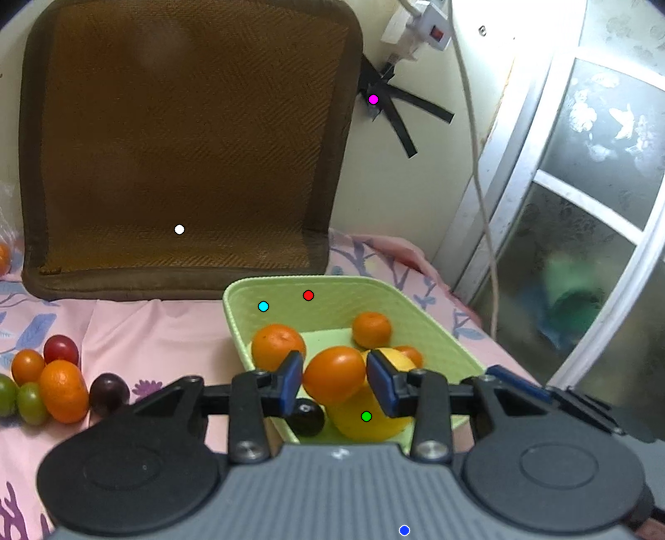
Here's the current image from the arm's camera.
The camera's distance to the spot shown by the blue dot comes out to 38 millimeters.
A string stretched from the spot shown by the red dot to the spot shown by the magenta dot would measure 261 millimeters.
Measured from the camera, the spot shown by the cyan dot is 258 millimeters away.
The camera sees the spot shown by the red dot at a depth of 281 millimeters.
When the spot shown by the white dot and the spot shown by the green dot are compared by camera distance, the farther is the spot shown by the white dot.
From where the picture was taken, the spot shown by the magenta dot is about 340 millimeters away.
